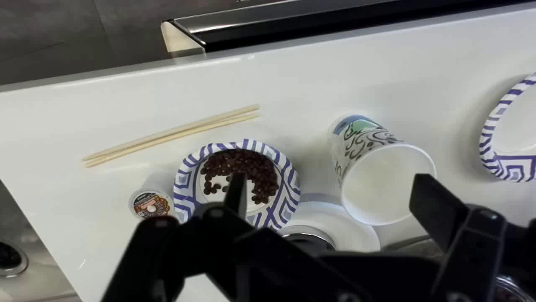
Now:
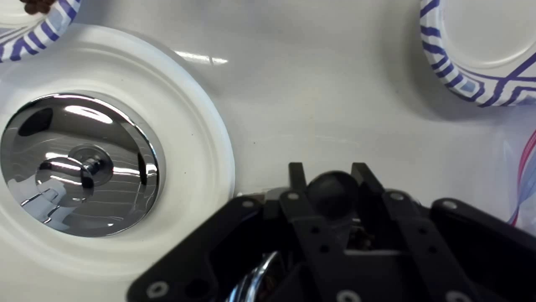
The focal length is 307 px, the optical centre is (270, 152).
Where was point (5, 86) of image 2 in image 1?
hidden
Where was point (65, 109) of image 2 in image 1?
hidden
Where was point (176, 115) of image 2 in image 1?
[338, 223]
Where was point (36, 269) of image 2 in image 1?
out of view
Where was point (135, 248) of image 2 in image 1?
hidden
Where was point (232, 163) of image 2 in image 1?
[377, 240]
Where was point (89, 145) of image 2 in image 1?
hidden
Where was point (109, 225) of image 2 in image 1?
hidden
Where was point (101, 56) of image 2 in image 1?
[297, 212]
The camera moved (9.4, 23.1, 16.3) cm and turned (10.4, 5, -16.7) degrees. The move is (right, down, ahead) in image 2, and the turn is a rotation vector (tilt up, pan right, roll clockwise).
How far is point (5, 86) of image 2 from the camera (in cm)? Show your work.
In image 1: hidden, so can't triangulate
Depth: about 24.0 cm
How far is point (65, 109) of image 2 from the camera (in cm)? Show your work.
In image 1: hidden, so can't triangulate
Depth: about 24.6 cm
